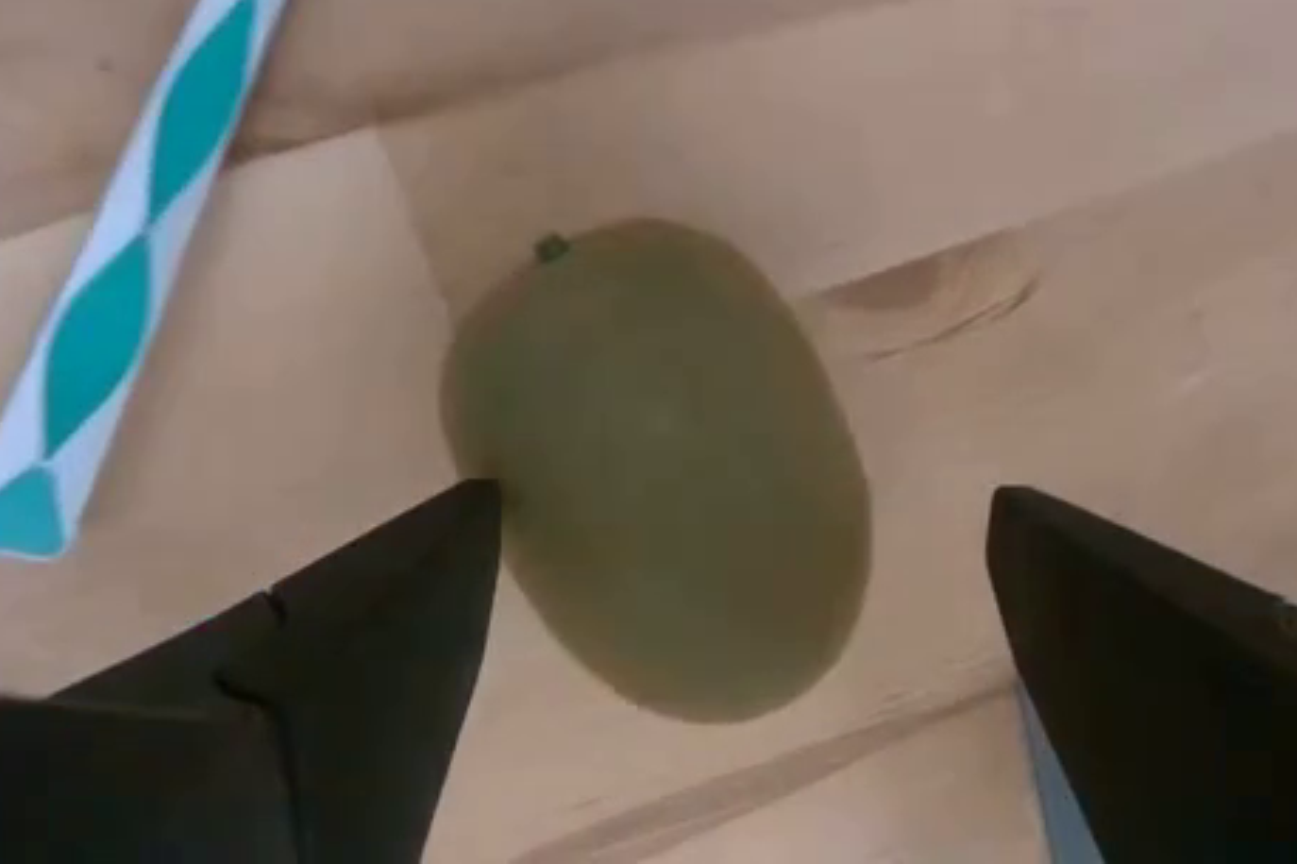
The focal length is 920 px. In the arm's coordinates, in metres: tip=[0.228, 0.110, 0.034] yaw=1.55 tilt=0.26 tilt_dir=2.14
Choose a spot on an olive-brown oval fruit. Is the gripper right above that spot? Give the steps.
Olive-brown oval fruit: pixel (641, 409)
Spot straight below the gripper: (720, 461)
Gap right in the image ~ -0.010 m
Gap up in the image ~ 0.007 m
Image right, in the arm's axes = (cos(yaw), sin(yaw)) = (cos(1.55), sin(1.55)) = (0.021, 1.000)
Image up, in the arm's axes = (-sin(yaw), cos(yaw)) = (-1.000, 0.021)
Move = gap right * image right + gap up * image up = -0.010 * (0.021, 1.000) + 0.007 * (-1.000, 0.021) = (-0.007, -0.010) m
Goal = tip + move = (0.228, 0.110) + (-0.007, -0.010) = (0.221, 0.100) m
Length of the move = sqrt((-0.007)**2 + (-0.010)**2) = 0.012 m
Lined up (within 0.02 m)? 0.012 < 0.02, so yes
